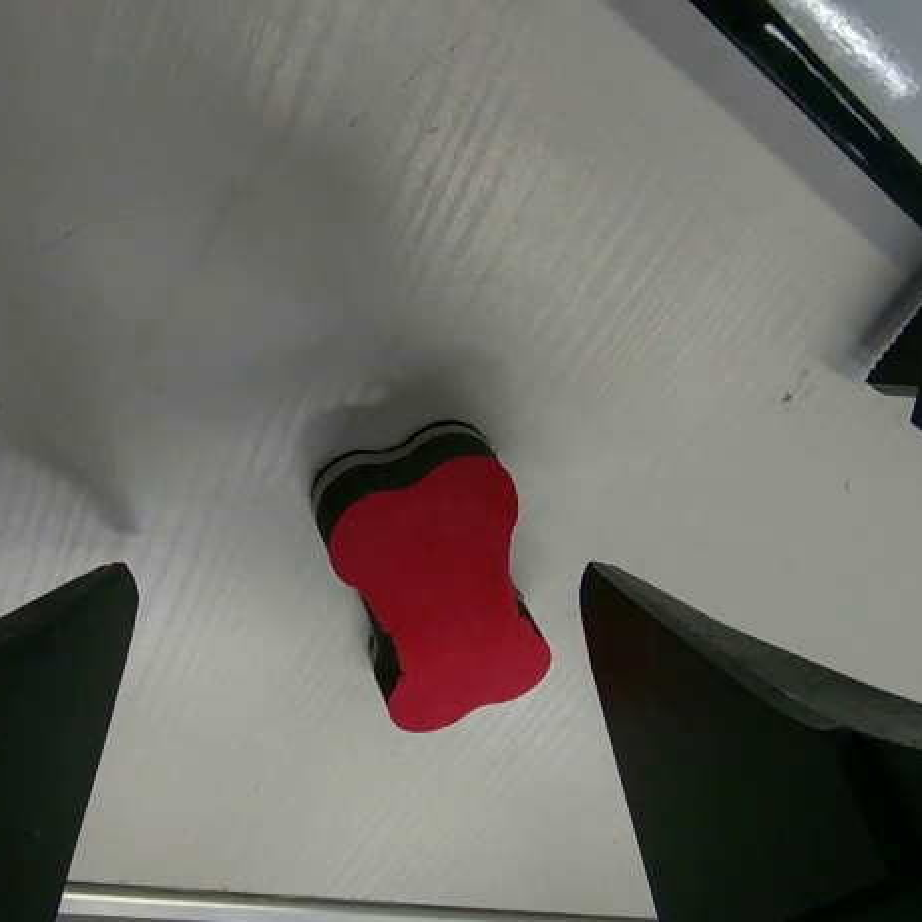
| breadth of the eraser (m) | 0.032 |
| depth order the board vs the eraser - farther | board |
